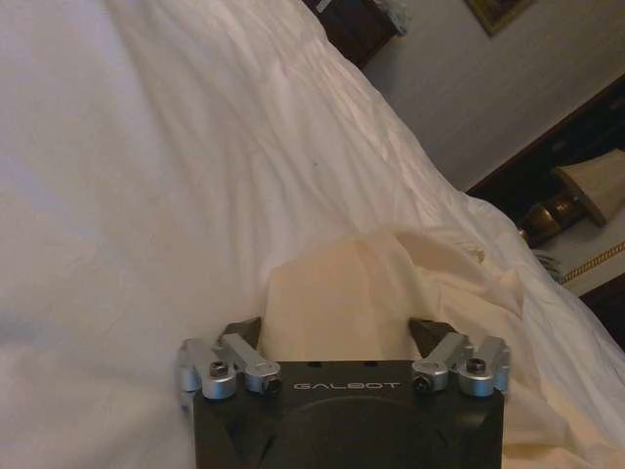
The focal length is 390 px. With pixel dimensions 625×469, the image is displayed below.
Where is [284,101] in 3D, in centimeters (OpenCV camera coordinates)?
(-3.4, -16.0, 44.3)

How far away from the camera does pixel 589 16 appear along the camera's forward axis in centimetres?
290.4

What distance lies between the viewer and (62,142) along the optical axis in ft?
0.501

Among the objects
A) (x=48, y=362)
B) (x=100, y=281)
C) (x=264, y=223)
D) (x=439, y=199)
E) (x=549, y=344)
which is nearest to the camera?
(x=48, y=362)

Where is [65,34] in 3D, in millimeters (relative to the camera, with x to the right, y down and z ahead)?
(-126, -104, 193)

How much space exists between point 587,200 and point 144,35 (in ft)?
8.242

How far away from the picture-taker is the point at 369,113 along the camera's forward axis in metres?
0.908

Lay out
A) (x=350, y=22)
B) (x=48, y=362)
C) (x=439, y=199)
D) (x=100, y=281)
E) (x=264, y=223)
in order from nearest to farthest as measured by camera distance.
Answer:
(x=48, y=362) < (x=100, y=281) < (x=264, y=223) < (x=439, y=199) < (x=350, y=22)

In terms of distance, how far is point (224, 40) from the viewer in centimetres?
39.9

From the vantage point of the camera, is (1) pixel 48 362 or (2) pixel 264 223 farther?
(2) pixel 264 223

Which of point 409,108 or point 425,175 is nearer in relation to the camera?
point 425,175

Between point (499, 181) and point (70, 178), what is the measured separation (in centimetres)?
376.8

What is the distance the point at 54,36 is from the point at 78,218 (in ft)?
0.361

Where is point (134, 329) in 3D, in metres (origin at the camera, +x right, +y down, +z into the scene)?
(-0.061, 0.031, 0.131)

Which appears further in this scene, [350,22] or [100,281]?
[350,22]

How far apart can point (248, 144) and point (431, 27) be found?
3.288 meters

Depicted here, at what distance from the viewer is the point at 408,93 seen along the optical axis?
327.2 cm

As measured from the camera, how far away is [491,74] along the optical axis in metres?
3.158

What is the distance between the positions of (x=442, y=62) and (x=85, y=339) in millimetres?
3543

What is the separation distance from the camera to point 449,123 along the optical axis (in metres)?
3.388

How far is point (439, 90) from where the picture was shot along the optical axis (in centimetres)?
325.0

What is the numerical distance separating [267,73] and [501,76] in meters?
3.357

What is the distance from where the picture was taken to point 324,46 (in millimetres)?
1173
